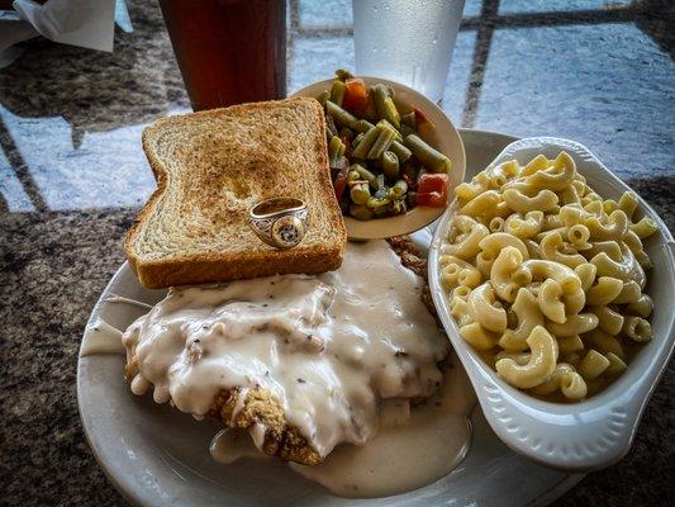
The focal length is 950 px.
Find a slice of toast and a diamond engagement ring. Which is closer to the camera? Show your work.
Slice of toast: at (226, 195), depth ≈ 51.0 cm
Diamond engagement ring: at (279, 221), depth ≈ 45.9 cm
Compare the depths: 45.9 < 51.0
Closer to the camera: diamond engagement ring
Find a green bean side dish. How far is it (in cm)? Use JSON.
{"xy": [379, 152], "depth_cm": 51.6}
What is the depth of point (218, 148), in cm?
53.2
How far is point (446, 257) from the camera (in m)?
0.462
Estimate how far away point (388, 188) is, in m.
0.507
